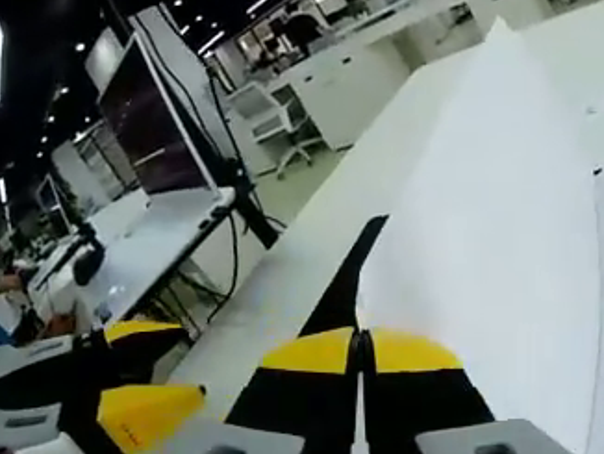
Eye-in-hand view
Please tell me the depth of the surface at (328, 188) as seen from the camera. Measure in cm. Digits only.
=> 70.1
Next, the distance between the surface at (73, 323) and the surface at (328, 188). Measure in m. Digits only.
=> 1.385
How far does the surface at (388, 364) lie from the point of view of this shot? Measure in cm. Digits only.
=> 9.1
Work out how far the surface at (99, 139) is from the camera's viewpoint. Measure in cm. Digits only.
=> 468.3
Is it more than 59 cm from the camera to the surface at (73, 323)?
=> yes
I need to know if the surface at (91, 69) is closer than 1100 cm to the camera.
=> yes
